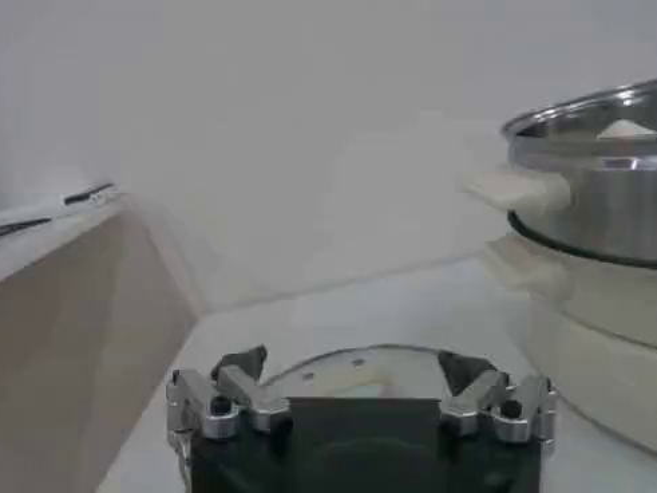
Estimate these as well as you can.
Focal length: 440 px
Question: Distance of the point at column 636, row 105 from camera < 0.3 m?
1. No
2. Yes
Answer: 1. No

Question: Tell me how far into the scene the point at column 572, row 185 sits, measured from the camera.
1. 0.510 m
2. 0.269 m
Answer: 2. 0.269 m

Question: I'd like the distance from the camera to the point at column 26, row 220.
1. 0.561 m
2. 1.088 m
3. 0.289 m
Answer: 1. 0.561 m

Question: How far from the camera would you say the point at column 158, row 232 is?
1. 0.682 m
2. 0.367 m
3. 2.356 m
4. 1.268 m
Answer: 1. 0.682 m

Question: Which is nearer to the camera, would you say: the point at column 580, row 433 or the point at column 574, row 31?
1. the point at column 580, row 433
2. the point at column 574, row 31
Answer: 1. the point at column 580, row 433

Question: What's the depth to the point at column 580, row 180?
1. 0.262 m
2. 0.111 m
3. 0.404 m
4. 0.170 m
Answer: 1. 0.262 m

